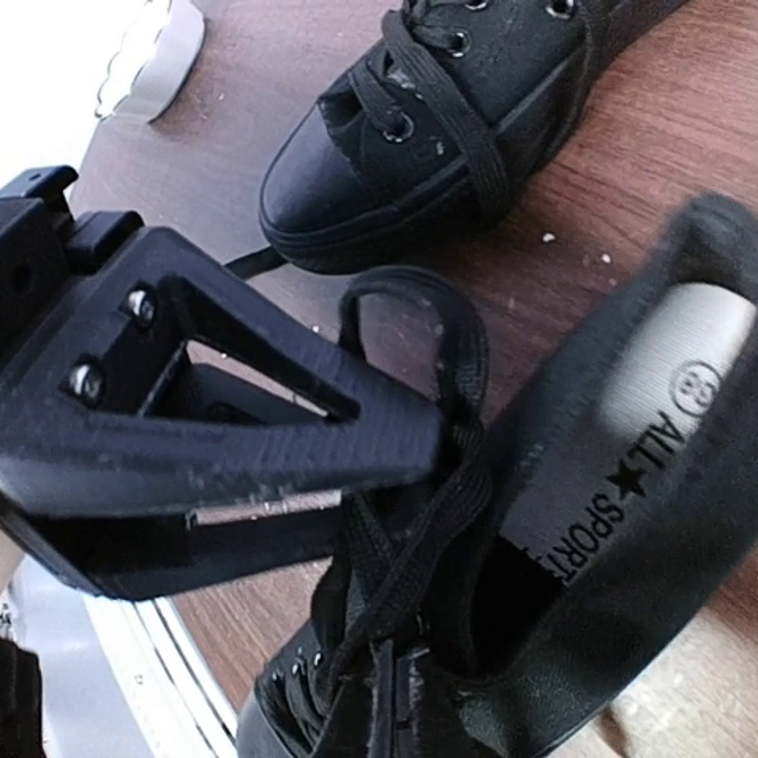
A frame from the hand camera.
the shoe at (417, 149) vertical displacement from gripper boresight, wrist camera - up: 89 mm
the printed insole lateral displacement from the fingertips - right: 58 mm
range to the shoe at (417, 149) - 152 mm
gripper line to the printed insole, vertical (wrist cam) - up: 37 mm
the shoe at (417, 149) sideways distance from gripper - right: 8 mm
